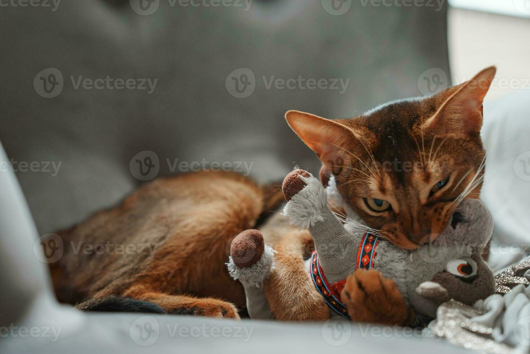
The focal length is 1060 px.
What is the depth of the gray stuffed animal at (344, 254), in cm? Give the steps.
Edge pixels: (227, 266), (491, 271)
Real size ≈ 17.4 cm
Apparent size = √((491 − 227)² + (271 − 266)²) = 264 px
Depth = focal length × real size ÷ apparent size = 1060 × 17.4 ÷ 264 = 69.9 cm
